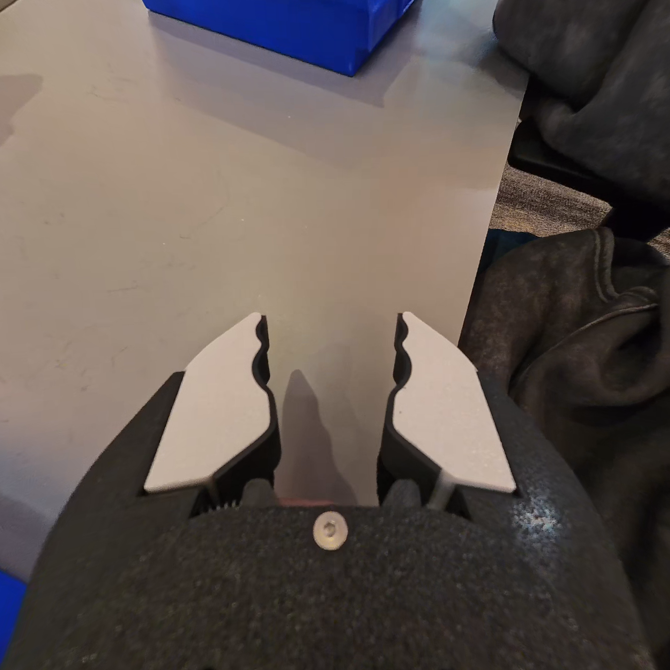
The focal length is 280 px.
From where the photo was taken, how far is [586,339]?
0.203 metres

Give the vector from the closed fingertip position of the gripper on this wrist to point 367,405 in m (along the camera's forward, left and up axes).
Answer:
(0.028, -0.021, -0.053)

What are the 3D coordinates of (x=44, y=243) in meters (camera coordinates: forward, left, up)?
(0.213, 0.220, 0.070)

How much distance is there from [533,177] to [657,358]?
137.6cm

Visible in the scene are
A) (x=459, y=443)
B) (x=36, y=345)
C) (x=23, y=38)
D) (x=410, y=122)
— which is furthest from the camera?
(x=23, y=38)

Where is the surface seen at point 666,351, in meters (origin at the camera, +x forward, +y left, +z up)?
(0.175, -0.207, -0.010)

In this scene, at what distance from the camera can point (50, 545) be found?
0.166ft

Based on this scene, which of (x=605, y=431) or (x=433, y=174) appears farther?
(x=433, y=174)

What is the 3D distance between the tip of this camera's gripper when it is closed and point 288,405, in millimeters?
66

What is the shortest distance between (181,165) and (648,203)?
44.1 centimetres

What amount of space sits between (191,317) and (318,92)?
24.9 cm

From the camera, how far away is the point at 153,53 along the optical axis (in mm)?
294

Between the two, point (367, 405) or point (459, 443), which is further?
point (367, 405)

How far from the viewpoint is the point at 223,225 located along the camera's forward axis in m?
0.218

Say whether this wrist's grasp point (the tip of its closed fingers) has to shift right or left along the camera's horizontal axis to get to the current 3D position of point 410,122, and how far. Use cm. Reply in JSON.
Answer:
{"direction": "right", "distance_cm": 7.0}

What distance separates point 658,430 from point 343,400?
0.188 meters

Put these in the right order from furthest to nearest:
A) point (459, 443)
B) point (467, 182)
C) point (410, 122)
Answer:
point (410, 122) > point (467, 182) > point (459, 443)

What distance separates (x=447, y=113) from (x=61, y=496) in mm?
402

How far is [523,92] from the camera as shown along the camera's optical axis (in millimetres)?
269

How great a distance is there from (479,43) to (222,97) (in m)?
0.272

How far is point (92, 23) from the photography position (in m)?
0.313

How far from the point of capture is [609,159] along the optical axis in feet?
0.845

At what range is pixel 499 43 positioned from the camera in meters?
0.294

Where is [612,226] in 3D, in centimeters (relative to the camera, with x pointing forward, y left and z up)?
(34.1, -33.6, 13.1)

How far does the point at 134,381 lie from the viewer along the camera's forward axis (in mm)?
177

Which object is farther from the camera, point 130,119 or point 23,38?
point 23,38

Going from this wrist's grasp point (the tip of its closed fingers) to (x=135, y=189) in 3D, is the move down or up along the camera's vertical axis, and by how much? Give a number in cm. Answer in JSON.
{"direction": "up", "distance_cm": 11.0}
